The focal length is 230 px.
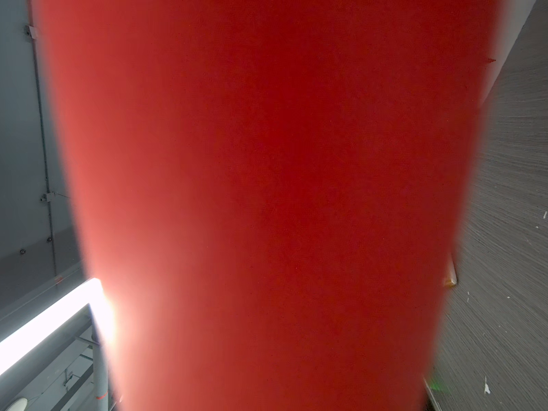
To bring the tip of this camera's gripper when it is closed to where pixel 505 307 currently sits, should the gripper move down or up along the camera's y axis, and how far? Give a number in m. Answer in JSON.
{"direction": "down", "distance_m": 0.090}

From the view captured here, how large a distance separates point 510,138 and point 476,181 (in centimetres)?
8.3

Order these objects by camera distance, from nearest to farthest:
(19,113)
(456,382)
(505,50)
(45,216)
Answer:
(456,382), (505,50), (19,113), (45,216)

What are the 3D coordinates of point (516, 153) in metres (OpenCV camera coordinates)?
(0.409, -0.082, 0.399)

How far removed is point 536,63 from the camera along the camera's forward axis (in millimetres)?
409

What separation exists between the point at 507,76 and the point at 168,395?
0.691 m

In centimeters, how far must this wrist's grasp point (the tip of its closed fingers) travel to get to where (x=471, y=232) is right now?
51.8

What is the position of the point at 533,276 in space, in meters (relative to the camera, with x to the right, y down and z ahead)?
(0.358, 0.091, 0.326)

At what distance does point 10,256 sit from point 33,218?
361 millimetres

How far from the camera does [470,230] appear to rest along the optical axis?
1.483 ft

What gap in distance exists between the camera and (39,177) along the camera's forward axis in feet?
7.275

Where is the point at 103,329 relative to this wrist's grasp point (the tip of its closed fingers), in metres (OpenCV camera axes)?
(-0.072, -0.001, 0.003)

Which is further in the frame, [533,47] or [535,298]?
[533,47]

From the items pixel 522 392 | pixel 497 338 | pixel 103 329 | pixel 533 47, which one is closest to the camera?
pixel 103 329

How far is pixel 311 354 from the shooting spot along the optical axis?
0.065 m

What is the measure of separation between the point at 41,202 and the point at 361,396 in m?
3.265

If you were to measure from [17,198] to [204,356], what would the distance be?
3.088m

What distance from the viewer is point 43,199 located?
228.5 centimetres

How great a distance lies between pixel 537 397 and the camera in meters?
0.287

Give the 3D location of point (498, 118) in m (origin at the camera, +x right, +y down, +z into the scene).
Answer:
(0.433, -0.156, 0.457)

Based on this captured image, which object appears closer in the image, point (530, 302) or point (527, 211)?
point (530, 302)

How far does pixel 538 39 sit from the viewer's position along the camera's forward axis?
0.418m

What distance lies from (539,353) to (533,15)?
1.785ft

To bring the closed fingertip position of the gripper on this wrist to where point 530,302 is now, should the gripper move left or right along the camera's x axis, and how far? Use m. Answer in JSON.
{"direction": "right", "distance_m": 0.352}

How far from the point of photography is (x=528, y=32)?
44.6 centimetres

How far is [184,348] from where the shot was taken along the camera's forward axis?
0.250 feet
